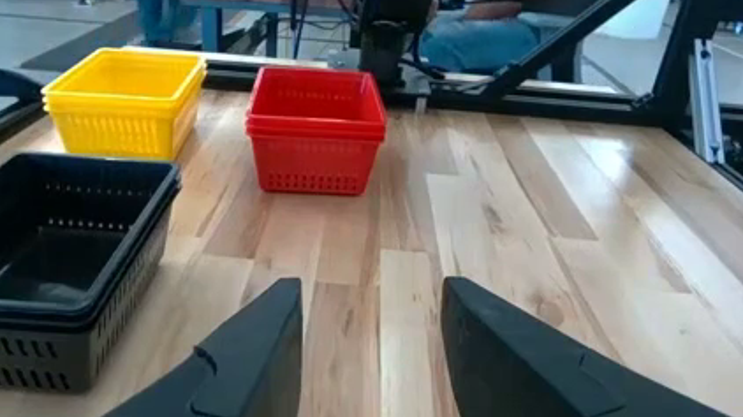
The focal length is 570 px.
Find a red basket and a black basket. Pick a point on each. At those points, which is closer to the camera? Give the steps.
Red basket: at (330, 143), depth ≈ 45.9 cm
Black basket: at (20, 331), depth ≈ 24.5 cm
Compare the depths: 24.5 < 45.9
Answer: black basket
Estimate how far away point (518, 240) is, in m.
0.447
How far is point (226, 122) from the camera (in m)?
0.633
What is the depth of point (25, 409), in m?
0.270
